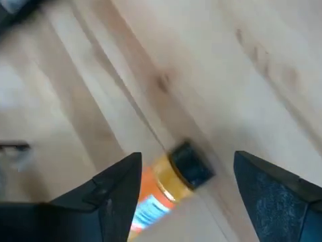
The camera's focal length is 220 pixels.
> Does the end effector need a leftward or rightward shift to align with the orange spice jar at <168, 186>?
left
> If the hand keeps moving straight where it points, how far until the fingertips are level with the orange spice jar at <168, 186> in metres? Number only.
0.067
